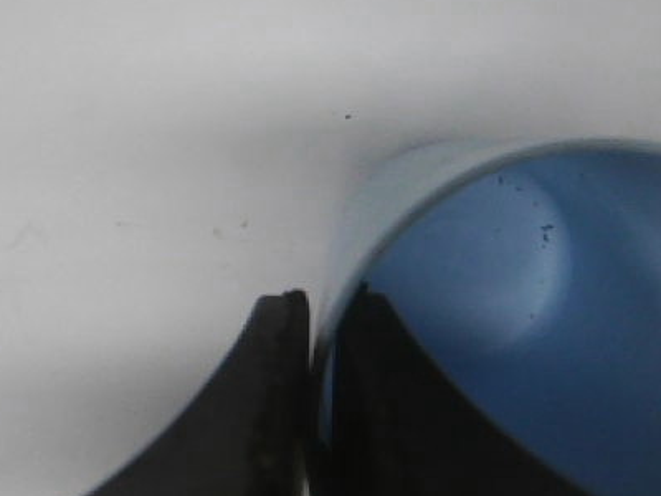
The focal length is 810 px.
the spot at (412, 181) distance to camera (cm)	18.3
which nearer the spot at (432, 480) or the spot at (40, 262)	spot at (432, 480)
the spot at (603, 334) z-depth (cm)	17.7
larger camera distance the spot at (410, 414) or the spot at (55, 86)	spot at (55, 86)
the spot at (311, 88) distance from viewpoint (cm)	18.9
